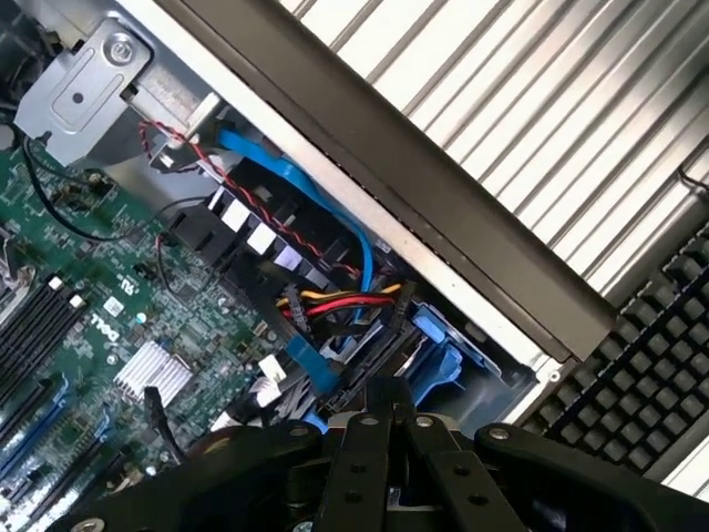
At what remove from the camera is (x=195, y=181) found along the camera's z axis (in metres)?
0.346

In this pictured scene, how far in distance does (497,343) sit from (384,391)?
3.04 inches

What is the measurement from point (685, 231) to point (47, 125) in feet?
1.542

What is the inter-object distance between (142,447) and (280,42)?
1.065 feet

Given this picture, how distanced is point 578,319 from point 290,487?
15.1 centimetres

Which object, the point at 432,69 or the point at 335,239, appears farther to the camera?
the point at 432,69

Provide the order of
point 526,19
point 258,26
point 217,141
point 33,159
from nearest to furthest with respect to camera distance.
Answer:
point 258,26
point 217,141
point 33,159
point 526,19

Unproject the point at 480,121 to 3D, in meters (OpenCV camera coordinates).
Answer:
(0.105, -0.124, 0.360)

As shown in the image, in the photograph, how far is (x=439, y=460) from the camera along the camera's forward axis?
89 mm

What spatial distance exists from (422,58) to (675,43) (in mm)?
212

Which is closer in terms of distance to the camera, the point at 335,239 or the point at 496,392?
the point at 496,392

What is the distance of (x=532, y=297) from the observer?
19.1cm

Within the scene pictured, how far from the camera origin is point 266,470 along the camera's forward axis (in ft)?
0.303

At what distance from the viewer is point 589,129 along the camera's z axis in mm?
362

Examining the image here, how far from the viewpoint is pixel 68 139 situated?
0.255 meters

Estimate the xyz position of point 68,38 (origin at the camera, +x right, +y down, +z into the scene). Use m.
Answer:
(-0.167, -0.136, 0.252)

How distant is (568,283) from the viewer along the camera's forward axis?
7.67 inches

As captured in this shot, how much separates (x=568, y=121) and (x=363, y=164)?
25.9 centimetres

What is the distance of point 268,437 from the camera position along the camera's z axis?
0.101 meters

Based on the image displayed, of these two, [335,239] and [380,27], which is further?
[380,27]

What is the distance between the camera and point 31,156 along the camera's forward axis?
0.334 metres

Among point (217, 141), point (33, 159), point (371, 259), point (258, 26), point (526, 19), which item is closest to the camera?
point (258, 26)

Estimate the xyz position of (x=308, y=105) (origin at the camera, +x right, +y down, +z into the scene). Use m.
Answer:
(-0.019, -0.070, 0.186)
